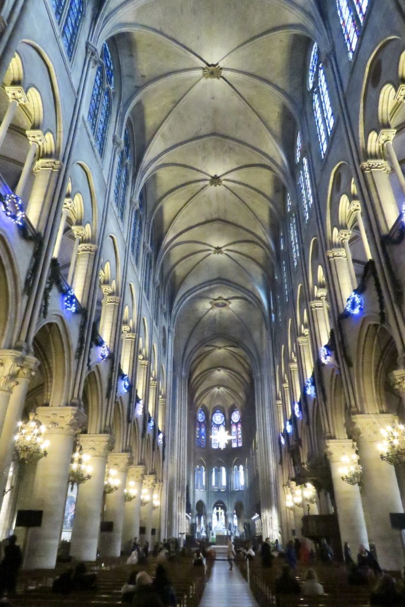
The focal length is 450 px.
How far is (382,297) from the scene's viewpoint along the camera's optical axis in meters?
10.7

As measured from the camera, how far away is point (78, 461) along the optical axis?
15.4m

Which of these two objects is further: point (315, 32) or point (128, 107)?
point (128, 107)

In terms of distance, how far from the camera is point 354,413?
1291 centimetres

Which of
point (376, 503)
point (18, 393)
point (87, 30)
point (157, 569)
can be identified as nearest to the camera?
point (157, 569)

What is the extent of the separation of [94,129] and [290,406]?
1843 cm

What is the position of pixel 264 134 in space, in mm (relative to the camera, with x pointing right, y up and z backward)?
(3294, 8904, -23516)

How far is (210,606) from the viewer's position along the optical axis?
32.8 feet

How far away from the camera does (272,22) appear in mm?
18656

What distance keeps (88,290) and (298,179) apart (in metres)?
12.7

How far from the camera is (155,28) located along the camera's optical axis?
19000mm

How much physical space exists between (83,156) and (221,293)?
83.5 ft

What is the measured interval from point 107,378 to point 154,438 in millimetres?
11955

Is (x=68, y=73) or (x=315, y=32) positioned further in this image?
(x=315, y=32)

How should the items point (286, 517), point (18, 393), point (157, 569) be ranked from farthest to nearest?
point (286, 517)
point (18, 393)
point (157, 569)

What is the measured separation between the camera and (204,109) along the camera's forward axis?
76.6ft

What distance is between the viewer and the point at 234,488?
6047 centimetres

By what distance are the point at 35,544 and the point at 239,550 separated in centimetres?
2679

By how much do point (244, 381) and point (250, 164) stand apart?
33.3m

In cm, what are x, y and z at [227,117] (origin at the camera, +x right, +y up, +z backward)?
(135, 988, -2369)

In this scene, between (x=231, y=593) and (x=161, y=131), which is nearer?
(x=231, y=593)

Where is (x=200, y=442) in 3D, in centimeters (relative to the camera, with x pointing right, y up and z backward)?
(-25, -1988, -6359)

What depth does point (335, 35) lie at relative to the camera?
15016 mm
